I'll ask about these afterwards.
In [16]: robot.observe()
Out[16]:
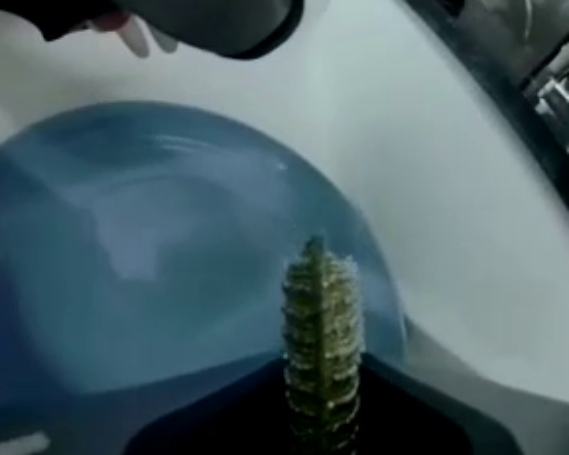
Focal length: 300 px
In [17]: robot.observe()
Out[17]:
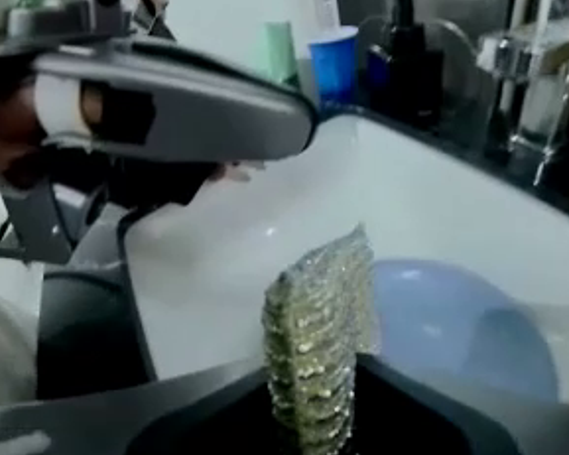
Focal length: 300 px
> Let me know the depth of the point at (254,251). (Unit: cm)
It's about 33.1 cm away.
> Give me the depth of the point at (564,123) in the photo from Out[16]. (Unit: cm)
Somewhere near 10.8 cm.
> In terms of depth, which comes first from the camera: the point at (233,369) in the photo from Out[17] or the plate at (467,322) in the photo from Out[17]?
That would be the point at (233,369) in the photo from Out[17].
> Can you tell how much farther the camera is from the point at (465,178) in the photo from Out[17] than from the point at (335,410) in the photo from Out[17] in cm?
About 17.7 cm.
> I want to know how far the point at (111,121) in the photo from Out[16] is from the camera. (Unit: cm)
I'd say 16.6 cm.
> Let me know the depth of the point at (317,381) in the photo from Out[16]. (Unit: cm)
Depth: 8.2 cm.
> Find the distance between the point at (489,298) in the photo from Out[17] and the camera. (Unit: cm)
It's roughly 26.6 cm from the lens.
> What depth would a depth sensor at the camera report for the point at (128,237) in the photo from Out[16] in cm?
Looks like 16.9 cm.
